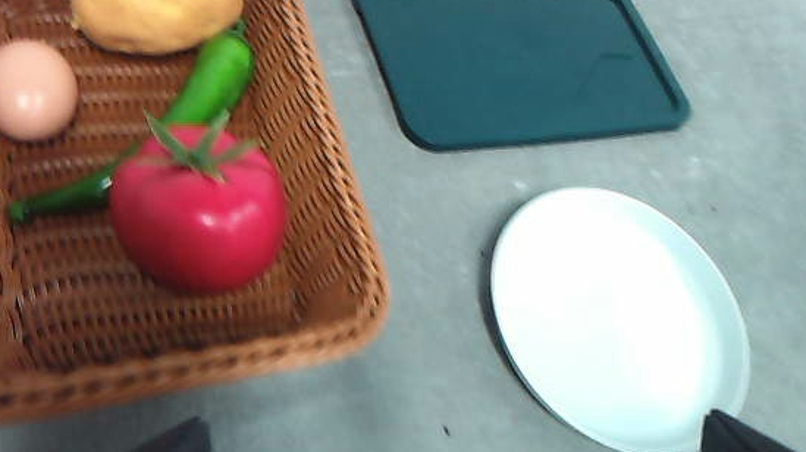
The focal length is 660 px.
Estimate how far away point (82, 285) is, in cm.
33.5
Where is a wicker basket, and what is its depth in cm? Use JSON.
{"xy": [81, 333], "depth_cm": 32.4}
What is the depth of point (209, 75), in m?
0.377
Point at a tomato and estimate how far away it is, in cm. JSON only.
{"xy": [201, 223], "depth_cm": 29.2}
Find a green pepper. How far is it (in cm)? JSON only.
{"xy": [223, 66], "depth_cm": 38.2}
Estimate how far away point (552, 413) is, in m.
0.394
